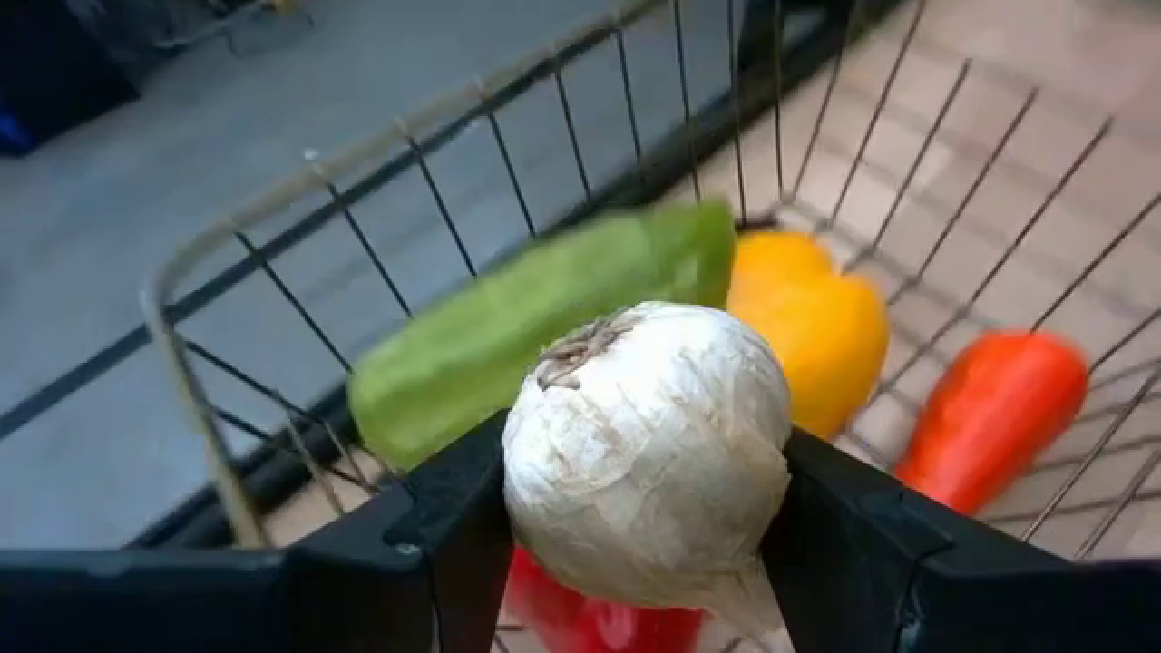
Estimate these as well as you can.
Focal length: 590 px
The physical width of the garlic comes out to 0.04m.
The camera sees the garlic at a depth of 0.07m.
